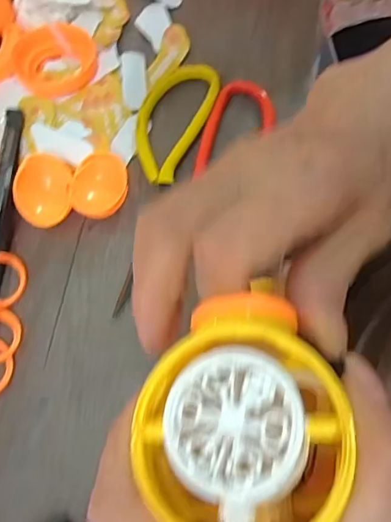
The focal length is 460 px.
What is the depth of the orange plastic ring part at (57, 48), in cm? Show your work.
Opposite edges: (13, 60), (97, 60)
Physical size ≈ 6.0 cm
Size in the image = 97 - 13 = 84 px
Distance from the camera = focal length × physical size / size in the image = 460 × 6.0 / 84 = 32.9 cm
